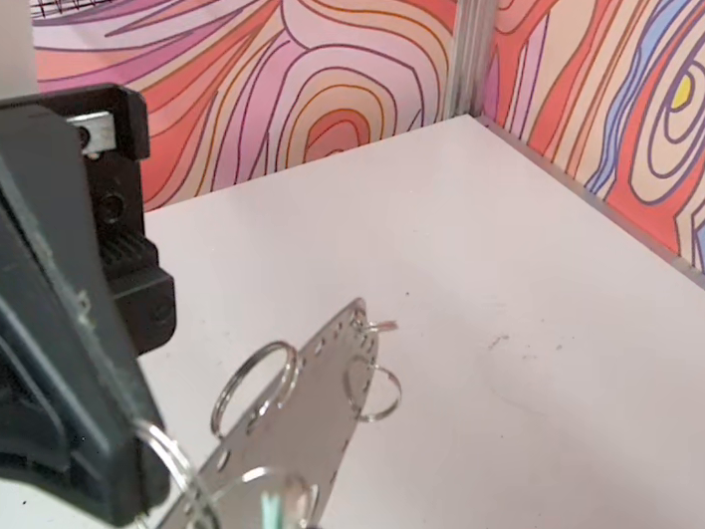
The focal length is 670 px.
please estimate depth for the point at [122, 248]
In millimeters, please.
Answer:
approx. 184 mm
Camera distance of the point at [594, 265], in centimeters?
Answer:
approx. 68.6 cm
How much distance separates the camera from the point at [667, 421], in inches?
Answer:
approx. 22.0 in
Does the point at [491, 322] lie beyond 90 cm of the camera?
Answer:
no
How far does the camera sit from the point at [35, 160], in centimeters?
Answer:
approx. 13.0 cm
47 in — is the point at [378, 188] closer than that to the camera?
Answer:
yes
